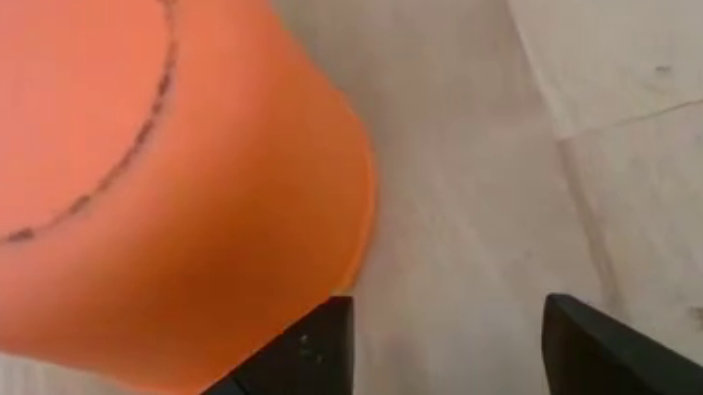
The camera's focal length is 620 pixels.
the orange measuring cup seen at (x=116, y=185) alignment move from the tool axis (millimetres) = left by 47; up by 32
